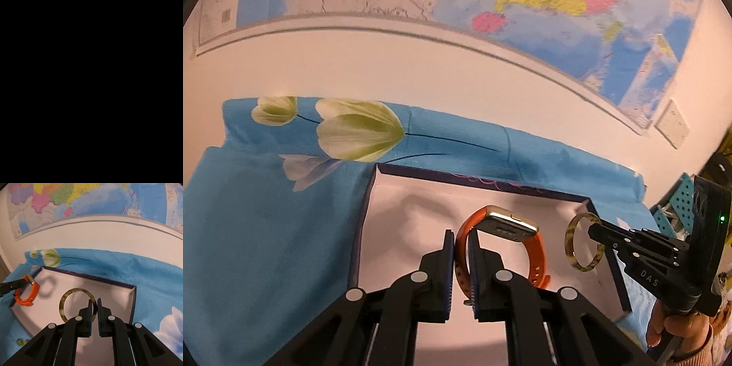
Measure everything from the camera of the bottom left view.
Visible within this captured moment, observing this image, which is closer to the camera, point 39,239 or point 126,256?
point 126,256

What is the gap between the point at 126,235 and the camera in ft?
0.670

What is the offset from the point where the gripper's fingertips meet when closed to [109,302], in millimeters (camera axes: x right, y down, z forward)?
(35, 16, 51)

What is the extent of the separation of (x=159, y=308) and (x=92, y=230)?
27.3 centimetres

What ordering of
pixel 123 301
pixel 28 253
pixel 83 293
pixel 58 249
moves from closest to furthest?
pixel 123 301, pixel 83 293, pixel 58 249, pixel 28 253

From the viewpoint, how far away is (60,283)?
0.767ft

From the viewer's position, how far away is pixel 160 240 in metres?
0.165

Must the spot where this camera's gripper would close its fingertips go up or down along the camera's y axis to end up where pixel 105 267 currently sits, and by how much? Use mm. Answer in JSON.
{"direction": "up", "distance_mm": 67}

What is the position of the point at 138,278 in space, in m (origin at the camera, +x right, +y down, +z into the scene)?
(0.143, 0.010, 0.233)

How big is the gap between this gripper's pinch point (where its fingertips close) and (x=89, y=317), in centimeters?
4.8

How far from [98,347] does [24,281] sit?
20.1cm

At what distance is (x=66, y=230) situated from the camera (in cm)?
25.7

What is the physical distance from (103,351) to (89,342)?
0.031m

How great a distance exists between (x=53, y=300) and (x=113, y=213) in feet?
0.881

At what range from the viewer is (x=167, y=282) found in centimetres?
19.2

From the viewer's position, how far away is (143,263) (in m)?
0.215

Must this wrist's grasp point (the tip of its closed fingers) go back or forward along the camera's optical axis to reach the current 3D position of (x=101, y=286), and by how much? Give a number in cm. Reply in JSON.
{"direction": "forward", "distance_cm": 7.9}

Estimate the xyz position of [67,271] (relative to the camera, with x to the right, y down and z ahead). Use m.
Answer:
(-0.065, -0.010, 0.231)

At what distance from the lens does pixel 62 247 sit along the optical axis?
31.1cm

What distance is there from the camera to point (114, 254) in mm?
244

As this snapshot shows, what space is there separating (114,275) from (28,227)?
0.446m

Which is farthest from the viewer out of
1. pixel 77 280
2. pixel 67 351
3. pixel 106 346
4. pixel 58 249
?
pixel 58 249

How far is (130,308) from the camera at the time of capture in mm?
148

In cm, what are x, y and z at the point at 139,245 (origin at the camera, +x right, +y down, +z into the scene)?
(13.4, -8.3, 20.6)

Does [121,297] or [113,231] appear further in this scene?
[113,231]

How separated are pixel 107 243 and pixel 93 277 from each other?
0.379 ft

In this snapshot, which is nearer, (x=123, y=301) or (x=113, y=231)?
(x=123, y=301)
